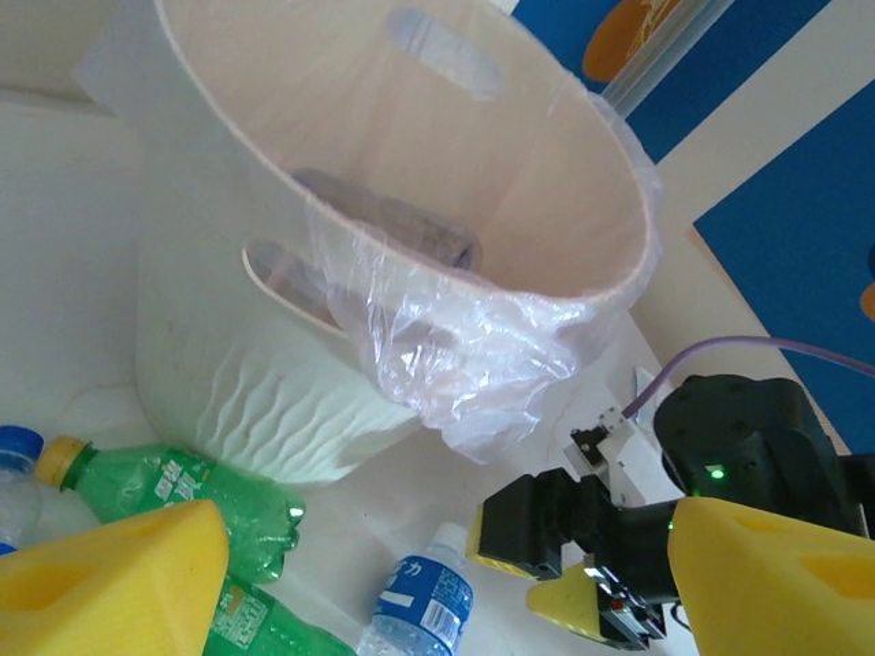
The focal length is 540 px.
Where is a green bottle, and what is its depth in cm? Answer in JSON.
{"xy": [253, 625], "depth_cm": 30.8}
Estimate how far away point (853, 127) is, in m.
0.635
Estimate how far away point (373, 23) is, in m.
0.349
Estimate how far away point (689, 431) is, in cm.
26.9
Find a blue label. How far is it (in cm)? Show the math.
Position in the image: (427, 595)
Opposite edges: (389, 578), (465, 622)
Size in the image = sqrt((465 - 389)**2 + (622 - 578)**2) = 88 px
True size ~ 6.1 cm
Depth = focal length * true size / size in the image = 540 * 6.1 / 88 = 37.4 cm
